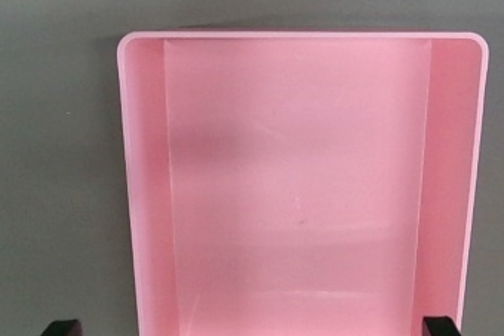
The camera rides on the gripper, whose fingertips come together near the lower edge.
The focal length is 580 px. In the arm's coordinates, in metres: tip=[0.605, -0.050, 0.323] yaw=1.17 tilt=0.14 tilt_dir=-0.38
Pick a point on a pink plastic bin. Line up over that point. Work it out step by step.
Pink plastic bin: at (303, 162)
Where the gripper would land: (272, 92)
Error right in the picture ≈ 0.025 m
Error up in the picture ≈ -0.062 m
Picture right, in the arm's axes = (cos(yaw), sin(yaw)) = (cos(1.17), sin(1.17)) = (0.390, 0.921)
Picture up, in the arm's axes = (-sin(yaw), cos(yaw)) = (-0.921, 0.390)
Move = error right × picture right + error up × picture up = 0.025 × (0.390, 0.921) + (-0.062) × (-0.921, 0.390) = (0.067, -0.001) m
Target = tip + move = (0.605, -0.050) + (0.067, -0.001) = (0.672, -0.051) m
Length of the move = √(0.067² + (-0.001)²) = 0.067 m
Lined up before moving (within 0.02 m)? 0.067 ≥ 0.02, so no
